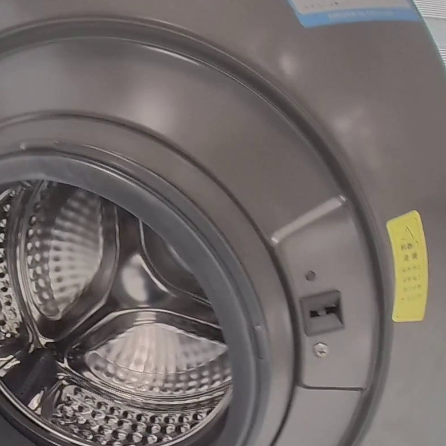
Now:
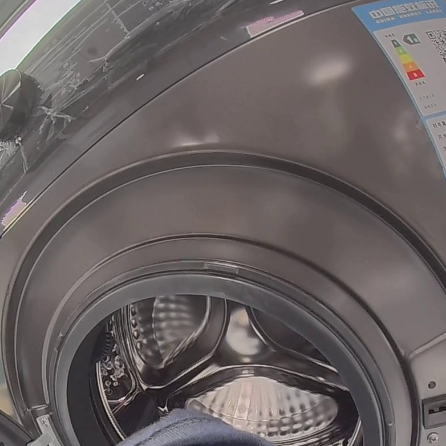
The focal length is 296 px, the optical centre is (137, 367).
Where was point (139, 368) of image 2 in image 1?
[35, 318]
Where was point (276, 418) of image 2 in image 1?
[173, 374]
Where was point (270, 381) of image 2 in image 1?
[169, 330]
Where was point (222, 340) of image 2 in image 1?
[116, 281]
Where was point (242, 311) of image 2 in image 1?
[135, 251]
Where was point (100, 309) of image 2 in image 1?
out of view
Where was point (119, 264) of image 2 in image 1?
out of view
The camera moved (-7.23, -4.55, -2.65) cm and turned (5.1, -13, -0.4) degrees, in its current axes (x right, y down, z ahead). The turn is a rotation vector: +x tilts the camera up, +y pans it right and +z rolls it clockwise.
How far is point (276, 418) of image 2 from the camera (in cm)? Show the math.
Match in image 1: (173, 374)
Lens distortion: too large to triangulate
Depth by eye ≈ 50.8 cm
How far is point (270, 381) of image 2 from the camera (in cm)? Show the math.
Match in image 1: (169, 330)
Lens distortion: too large to triangulate
Depth by eye ≈ 49.7 cm
